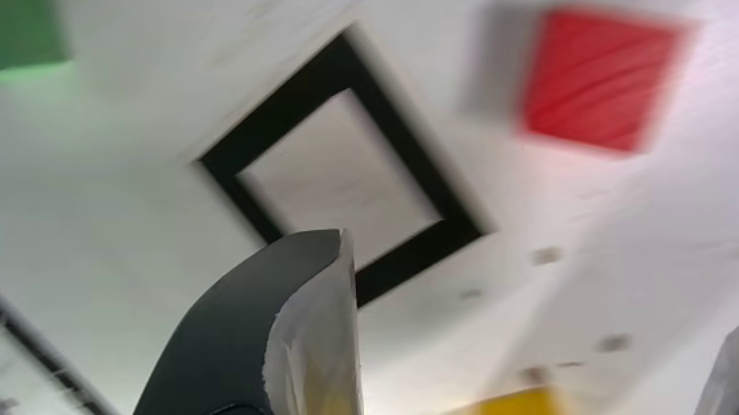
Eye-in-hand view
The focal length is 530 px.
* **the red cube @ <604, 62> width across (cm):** 3.9
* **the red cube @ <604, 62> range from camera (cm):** 16.1
